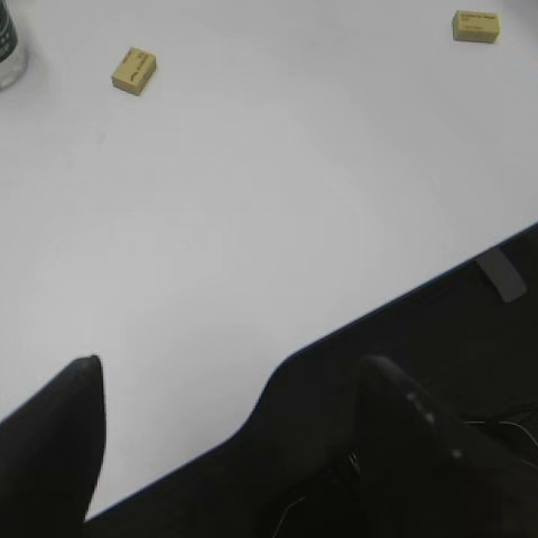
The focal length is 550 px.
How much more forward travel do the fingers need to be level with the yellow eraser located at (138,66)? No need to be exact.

About 326 millimetres.

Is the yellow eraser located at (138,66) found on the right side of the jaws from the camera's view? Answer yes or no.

No.

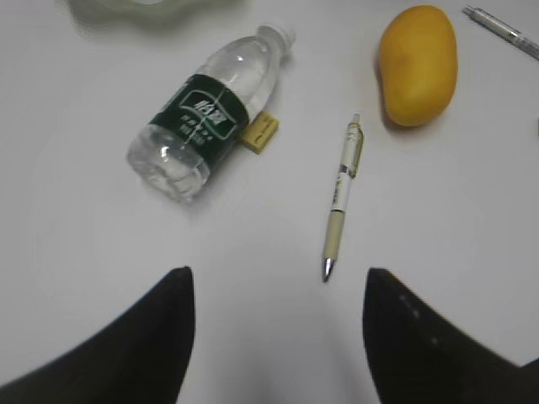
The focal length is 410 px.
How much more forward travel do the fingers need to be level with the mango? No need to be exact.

About 249 millimetres.

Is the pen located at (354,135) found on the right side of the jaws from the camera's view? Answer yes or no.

Yes.

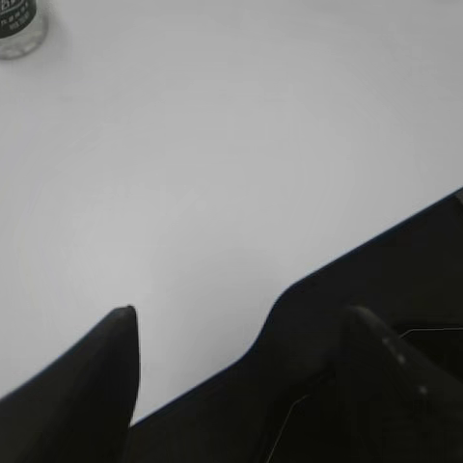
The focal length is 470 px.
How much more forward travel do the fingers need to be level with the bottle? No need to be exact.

About 283 millimetres.

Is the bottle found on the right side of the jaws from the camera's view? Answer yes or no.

No.

